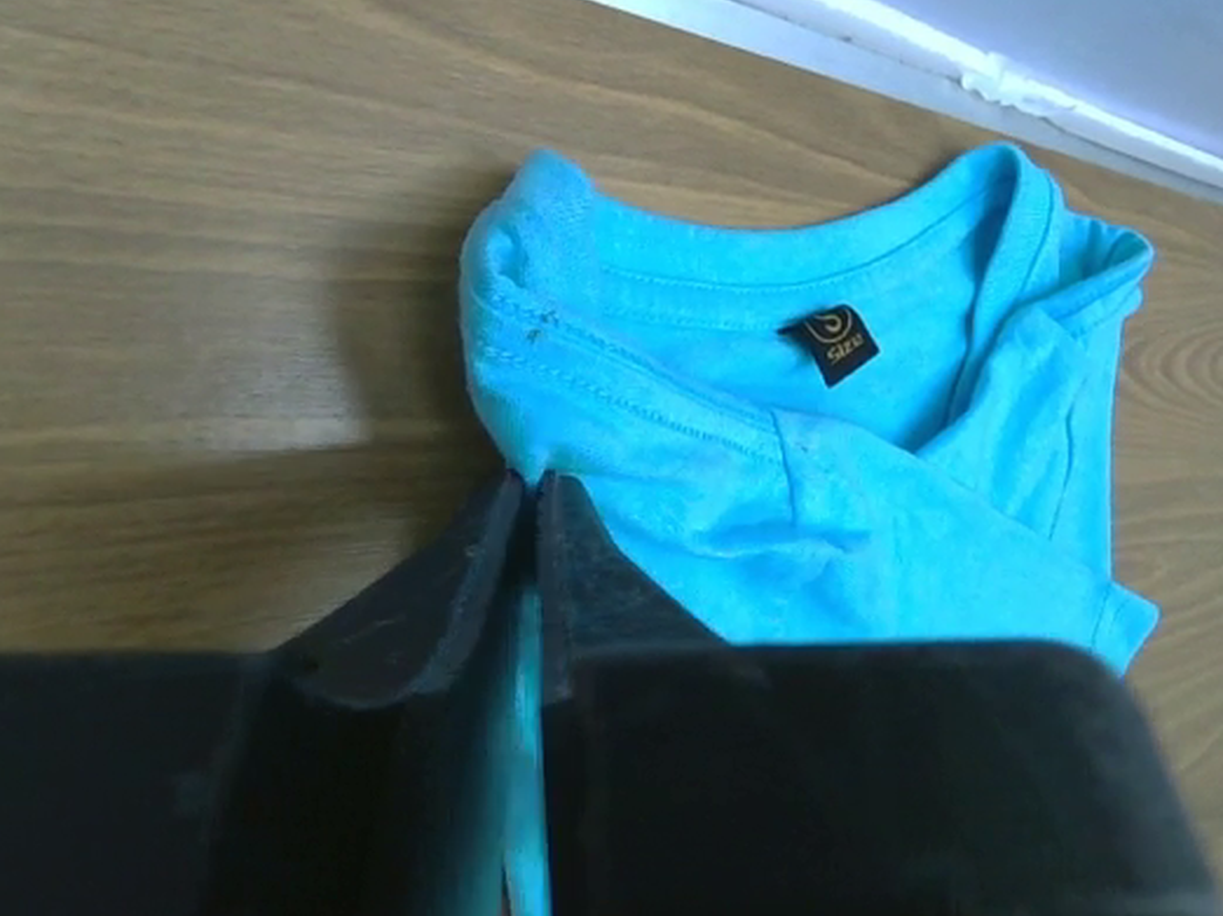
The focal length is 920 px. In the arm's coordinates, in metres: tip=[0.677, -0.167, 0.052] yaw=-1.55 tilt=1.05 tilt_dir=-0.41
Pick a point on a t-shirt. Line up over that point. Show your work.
T-shirt: pixel (835, 427)
Where the gripper would land: (468, 479)
Error right in the picture ≈ 0.082 m
Error up in the picture ≈ 0.007 m
Picture right, in the arm's axes = (cos(yaw), sin(yaw)) = (cos(-1.55), sin(-1.55)) = (0.021, -1.000)
Picture up, in the arm's axes = (-sin(yaw), cos(yaw)) = (1.000, 0.021)
Move = error right × picture right + error up × picture up = 0.082 × (0.021, -1.000) + 0.007 × (1.000, 0.021) = (0.009, -0.082) m
Goal = tip + move = (0.677, -0.167) + (0.009, -0.082) = (0.686, -0.249) m
Distance to move = √(0.009² + (-0.082)²) = 0.082 m
Lined up before moving (within 0.02 m)? 0.082 ≥ 0.02, so no
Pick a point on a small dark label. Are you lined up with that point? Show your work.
Small dark label: pixel (830, 333)
Where the gripper would land: (468, 479)
Error right in the picture ≈ 0.088 m
Error up in the picture ≈ 0.028 m
Picture right, in the arm's axes = (cos(yaw), sin(yaw)) = (cos(-1.55), sin(-1.55)) = (0.021, -1.000)
Picture up, in the arm's axes = (-sin(yaw), cos(yaw)) = (1.000, 0.021)
Move = error right × picture right + error up × picture up = 0.088 × (0.021, -1.000) + 0.028 × (1.000, 0.021) = (0.030, -0.087) m
Goal = tip + move = (0.677, -0.167) + (0.030, -0.087) = (0.707, -0.254) m
Distance to move = √(0.030² + (-0.087)²) = 0.092 m
Lined up (within 0.02 m)? 0.092 ≥ 0.02, so no
